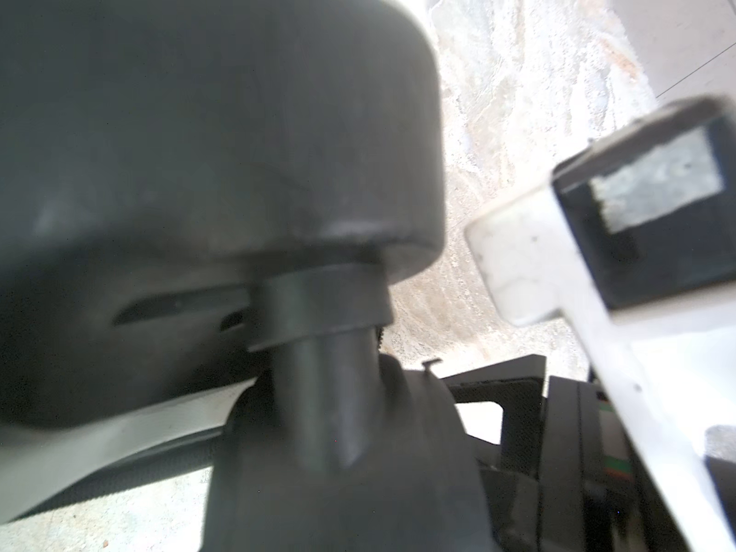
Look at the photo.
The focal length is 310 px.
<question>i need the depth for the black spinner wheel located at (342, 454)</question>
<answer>5 cm</answer>
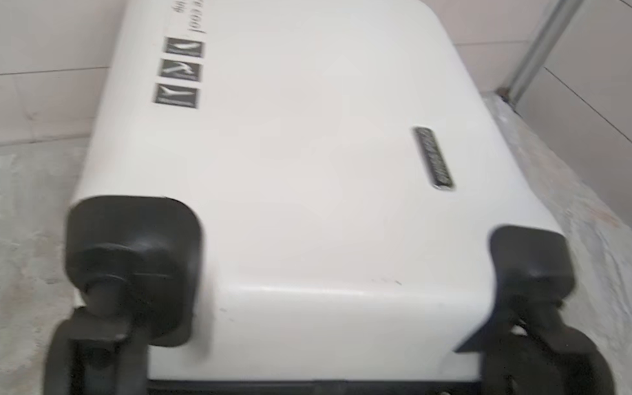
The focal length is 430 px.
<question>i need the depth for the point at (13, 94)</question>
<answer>50 cm</answer>
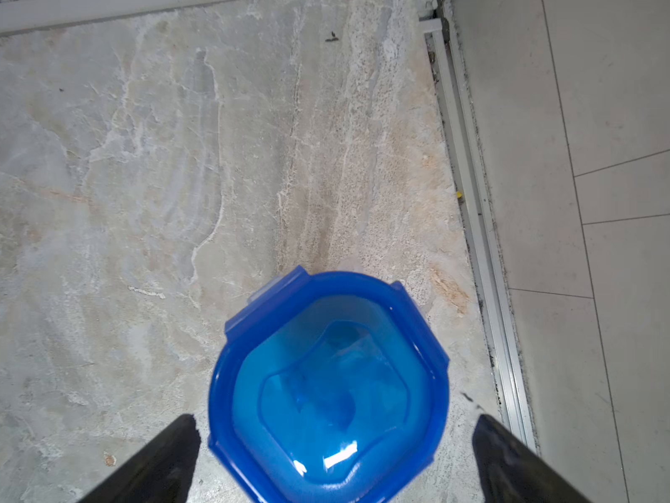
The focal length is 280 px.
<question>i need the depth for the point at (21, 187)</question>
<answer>20 cm</answer>
